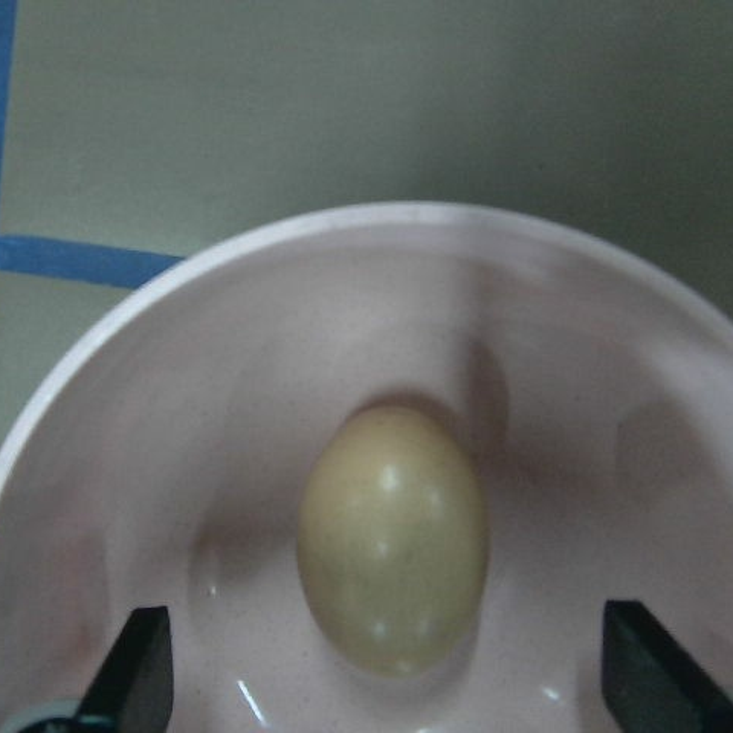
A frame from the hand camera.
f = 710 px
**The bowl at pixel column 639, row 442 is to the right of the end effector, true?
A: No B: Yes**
B

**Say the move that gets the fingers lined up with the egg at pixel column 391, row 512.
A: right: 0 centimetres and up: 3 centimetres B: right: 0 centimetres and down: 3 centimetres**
A

